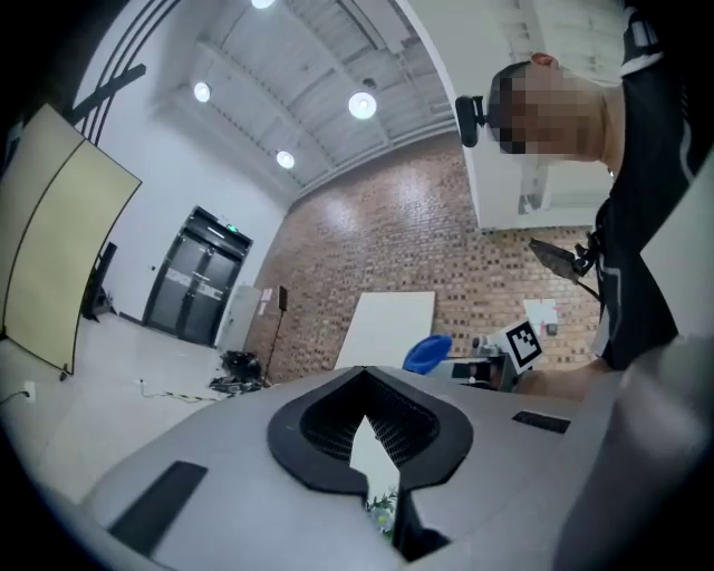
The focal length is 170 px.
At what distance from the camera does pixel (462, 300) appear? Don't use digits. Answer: One hundred forty-five centimetres.
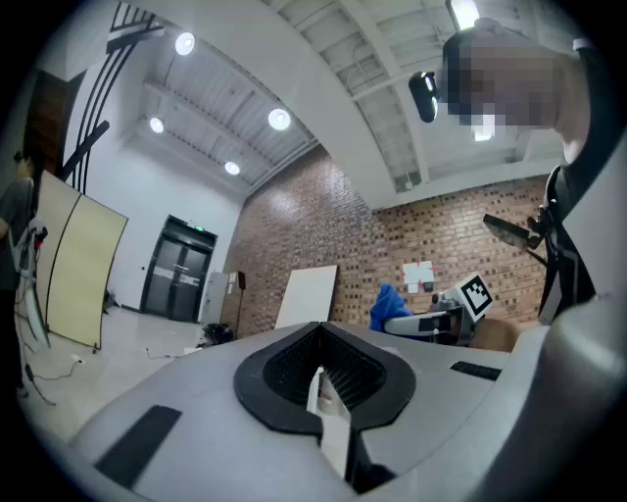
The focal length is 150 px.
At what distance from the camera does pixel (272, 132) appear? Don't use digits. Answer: Three hundred eighty-five centimetres.
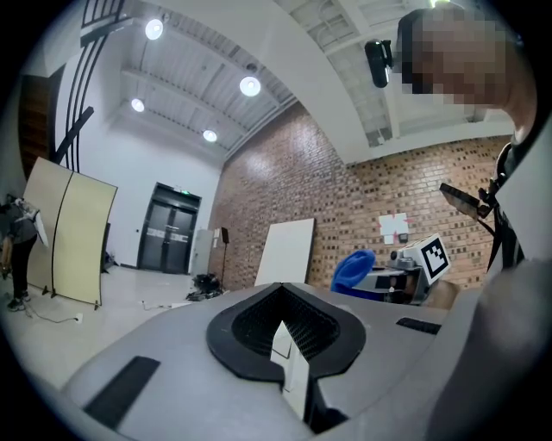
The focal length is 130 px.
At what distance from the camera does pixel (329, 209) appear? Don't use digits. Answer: One hundred sixty-nine centimetres.
